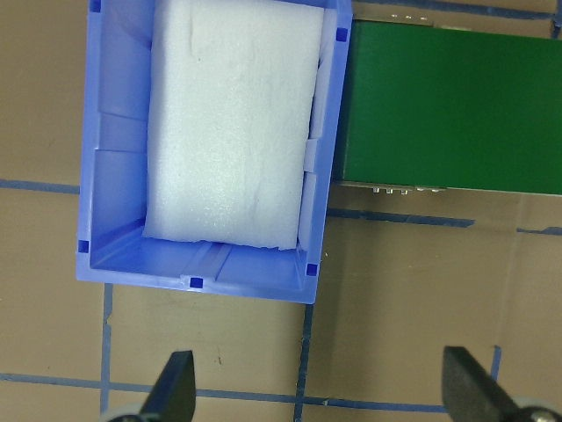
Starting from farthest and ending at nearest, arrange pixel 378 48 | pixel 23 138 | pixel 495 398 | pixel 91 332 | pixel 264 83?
pixel 91 332 > pixel 23 138 > pixel 264 83 > pixel 378 48 > pixel 495 398

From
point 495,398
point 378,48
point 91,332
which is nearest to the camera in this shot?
point 495,398

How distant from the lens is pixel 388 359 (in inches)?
19.77

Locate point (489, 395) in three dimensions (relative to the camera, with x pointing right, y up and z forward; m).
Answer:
(0.057, -0.050, 0.112)

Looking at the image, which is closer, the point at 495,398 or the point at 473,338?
the point at 495,398

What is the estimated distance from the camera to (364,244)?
0.481 metres

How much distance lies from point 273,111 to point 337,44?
4.88 inches

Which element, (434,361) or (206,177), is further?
(434,361)

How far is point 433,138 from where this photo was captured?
39.3cm

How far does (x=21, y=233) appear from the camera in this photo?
47.1 cm

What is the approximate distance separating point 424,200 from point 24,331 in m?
0.502

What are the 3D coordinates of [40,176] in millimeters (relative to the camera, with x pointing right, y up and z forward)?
(-276, 41, 463)

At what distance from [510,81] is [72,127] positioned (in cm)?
45.9

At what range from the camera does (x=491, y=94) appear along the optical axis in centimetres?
38.9

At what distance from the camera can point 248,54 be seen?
41.9 centimetres

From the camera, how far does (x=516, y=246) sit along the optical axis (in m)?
0.486

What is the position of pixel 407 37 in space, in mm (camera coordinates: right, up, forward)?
(117, 164, 381)

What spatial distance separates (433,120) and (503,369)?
0.334 meters

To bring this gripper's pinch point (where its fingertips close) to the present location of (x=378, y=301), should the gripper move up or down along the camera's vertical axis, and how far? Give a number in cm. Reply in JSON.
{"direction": "down", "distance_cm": 4.9}

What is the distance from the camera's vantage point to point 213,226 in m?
0.441

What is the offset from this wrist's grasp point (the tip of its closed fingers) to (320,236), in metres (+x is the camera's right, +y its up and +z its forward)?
(0.018, 0.037, 0.178)

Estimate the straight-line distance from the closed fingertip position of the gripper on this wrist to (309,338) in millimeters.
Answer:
350

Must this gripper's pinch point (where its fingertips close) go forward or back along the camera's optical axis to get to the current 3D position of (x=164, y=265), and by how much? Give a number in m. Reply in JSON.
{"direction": "forward", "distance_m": 0.205}

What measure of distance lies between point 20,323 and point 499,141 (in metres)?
0.570

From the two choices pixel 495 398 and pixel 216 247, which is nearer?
pixel 495 398

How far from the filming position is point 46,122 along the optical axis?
1.492ft

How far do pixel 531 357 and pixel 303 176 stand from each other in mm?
369
